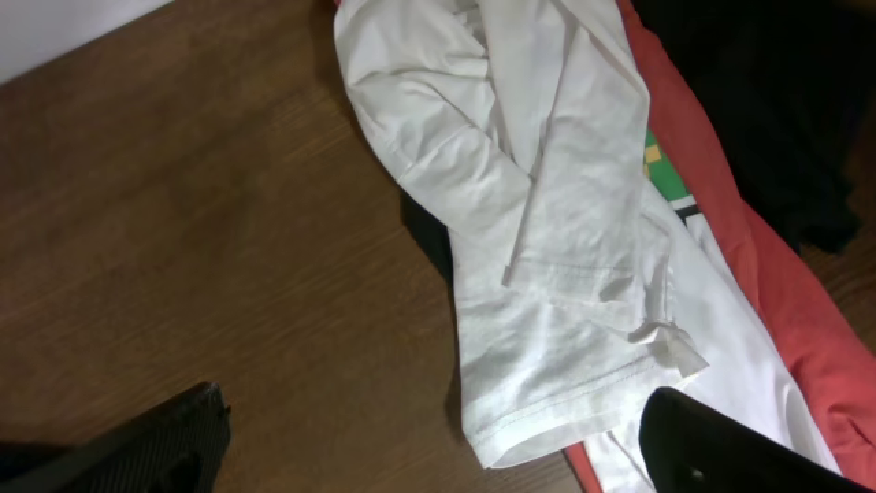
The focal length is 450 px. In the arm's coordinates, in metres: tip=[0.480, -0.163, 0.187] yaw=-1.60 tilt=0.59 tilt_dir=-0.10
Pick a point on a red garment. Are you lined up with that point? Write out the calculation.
Red garment: pixel (780, 275)
Going straight down, the gripper lands at: (421, 345)
Error right in the image: about 0.225 m
Error up in the image: about 0.045 m
Image right, in the arm's axes = (cos(yaw), sin(yaw)) = (cos(-1.60), sin(-1.60)) = (-0.029, -1.000)
Image up, in the arm's axes = (-sin(yaw), cos(yaw)) = (1.000, -0.029)
Move = error right * image right + error up * image up = 0.225 * (-0.029, -1.000) + 0.045 * (1.000, -0.029) = (0.038, -0.226) m
Goal = tip + move = (0.480, -0.163) + (0.038, -0.226) = (0.518, -0.389) m
Distance to move = sqrt(0.038^2 + (-0.226)^2) = 0.229 m
Lined up (within 0.02 m)? 0.229 >= 0.02, so no
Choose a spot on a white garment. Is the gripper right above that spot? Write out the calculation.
White garment: pixel (548, 233)
Going straight down, the gripper lands at: (421, 345)
Error right in the image: about 0.074 m
Error up in the image: about 0.068 m
Image right, in the arm's axes = (cos(yaw), sin(yaw)) = (cos(-1.60), sin(-1.60)) = (-0.029, -1.000)
Image up, in the arm's axes = (-sin(yaw), cos(yaw)) = (1.000, -0.029)
Move = error right * image right + error up * image up = 0.074 * (-0.029, -1.000) + 0.068 * (1.000, -0.029) = (0.066, -0.076) m
Goal = tip + move = (0.480, -0.163) + (0.066, -0.076) = (0.546, -0.239) m
Distance to move = sqrt(0.066^2 + (-0.076)^2) = 0.101 m
Lined up (within 0.02 m)? 0.101 >= 0.02, so no
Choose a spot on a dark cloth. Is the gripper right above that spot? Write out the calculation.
Dark cloth: pixel (780, 96)
Going straight down, the gripper lands at: (421, 345)
Error right in the image: about 0.241 m
Error up in the image: about 0.167 m
Image right, in the arm's axes = (cos(yaw), sin(yaw)) = (cos(-1.60), sin(-1.60)) = (-0.029, -1.000)
Image up, in the arm's axes = (-sin(yaw), cos(yaw)) = (1.000, -0.029)
Move = error right * image right + error up * image up = 0.241 * (-0.029, -1.000) + 0.167 * (1.000, -0.029) = (0.160, -0.246) m
Goal = tip + move = (0.480, -0.163) + (0.160, -0.246) = (0.640, -0.409) m
Distance to move = sqrt(0.160^2 + (-0.246)^2) = 0.293 m
Lined up (within 0.02 m)? 0.293 >= 0.02, so no
